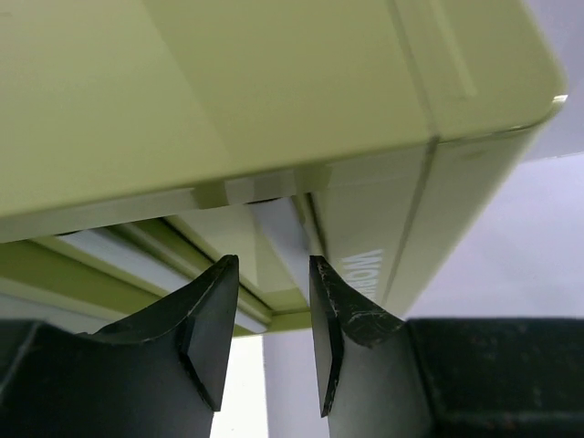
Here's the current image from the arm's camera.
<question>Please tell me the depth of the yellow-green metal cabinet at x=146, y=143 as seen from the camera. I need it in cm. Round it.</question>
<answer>9cm</answer>
